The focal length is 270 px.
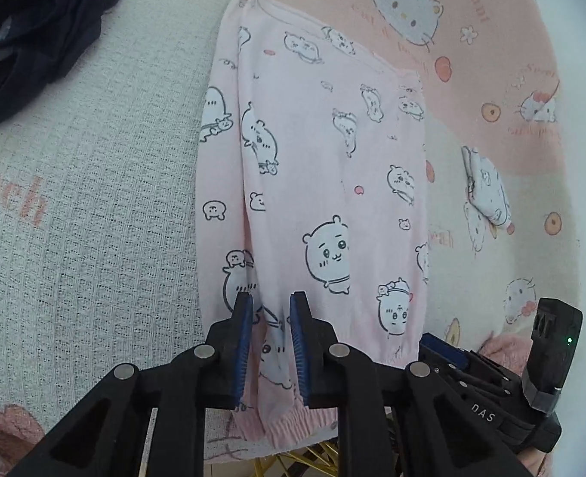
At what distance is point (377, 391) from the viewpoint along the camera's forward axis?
0.211ft

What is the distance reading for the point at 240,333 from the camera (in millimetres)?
94

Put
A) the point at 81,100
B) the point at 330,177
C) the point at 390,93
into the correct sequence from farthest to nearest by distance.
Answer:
1. the point at 390,93
2. the point at 330,177
3. the point at 81,100

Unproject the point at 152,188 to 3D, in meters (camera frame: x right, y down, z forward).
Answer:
(-0.080, -0.029, 0.137)

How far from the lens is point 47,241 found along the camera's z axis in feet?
0.326

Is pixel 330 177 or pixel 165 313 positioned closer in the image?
pixel 165 313

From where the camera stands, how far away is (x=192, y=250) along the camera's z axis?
146 millimetres

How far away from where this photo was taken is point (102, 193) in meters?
0.120

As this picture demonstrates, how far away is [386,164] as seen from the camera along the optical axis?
245mm

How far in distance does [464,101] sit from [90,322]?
2.627 feet

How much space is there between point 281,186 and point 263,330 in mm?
91

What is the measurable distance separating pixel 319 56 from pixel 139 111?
0.643ft

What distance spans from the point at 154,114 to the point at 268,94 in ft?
0.289

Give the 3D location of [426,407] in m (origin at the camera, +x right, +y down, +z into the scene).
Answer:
(0.038, 0.047, 0.056)

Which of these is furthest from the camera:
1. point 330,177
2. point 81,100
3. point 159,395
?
point 330,177

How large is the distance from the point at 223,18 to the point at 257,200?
186 millimetres

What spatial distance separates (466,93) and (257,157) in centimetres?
67.4

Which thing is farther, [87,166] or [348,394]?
[87,166]

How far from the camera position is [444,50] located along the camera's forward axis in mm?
427

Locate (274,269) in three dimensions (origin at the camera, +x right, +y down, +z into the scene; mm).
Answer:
(-11, 18, 154)

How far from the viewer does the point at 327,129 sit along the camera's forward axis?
0.698 feet

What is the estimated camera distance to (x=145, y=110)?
13.9 centimetres
